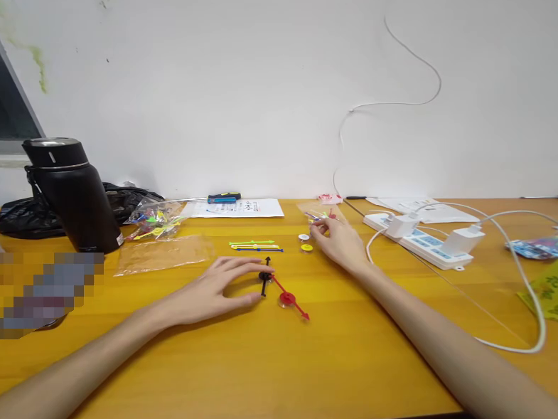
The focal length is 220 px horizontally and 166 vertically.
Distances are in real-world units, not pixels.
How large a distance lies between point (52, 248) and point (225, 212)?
15.01 inches

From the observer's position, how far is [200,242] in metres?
0.465

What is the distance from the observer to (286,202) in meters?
0.699

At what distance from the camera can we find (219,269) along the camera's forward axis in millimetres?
348

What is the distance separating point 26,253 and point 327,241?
563mm

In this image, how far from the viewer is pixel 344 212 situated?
0.686m

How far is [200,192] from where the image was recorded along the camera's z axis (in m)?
0.676

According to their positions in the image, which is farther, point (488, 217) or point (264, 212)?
point (264, 212)

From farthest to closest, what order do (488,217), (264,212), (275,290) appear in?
(264,212)
(488,217)
(275,290)

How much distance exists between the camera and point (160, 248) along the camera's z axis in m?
0.431

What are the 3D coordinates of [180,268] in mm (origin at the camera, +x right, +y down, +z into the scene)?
(-175, 138, 385)

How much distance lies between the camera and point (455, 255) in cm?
49.2

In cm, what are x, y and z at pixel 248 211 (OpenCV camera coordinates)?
(-8.9, 0.8, 62.0)

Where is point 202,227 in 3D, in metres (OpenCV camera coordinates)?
(-0.187, 0.056, 0.527)

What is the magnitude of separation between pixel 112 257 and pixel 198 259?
0.166 meters

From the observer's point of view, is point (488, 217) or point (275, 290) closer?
point (275, 290)

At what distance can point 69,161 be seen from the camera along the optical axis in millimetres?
298

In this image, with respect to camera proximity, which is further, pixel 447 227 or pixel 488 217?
pixel 447 227

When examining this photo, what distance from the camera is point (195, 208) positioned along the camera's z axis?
0.615 metres

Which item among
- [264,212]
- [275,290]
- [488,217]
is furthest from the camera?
[264,212]

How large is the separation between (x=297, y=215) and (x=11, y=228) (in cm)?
64.3

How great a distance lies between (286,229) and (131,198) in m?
0.389

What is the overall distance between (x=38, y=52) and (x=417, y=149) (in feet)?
3.184
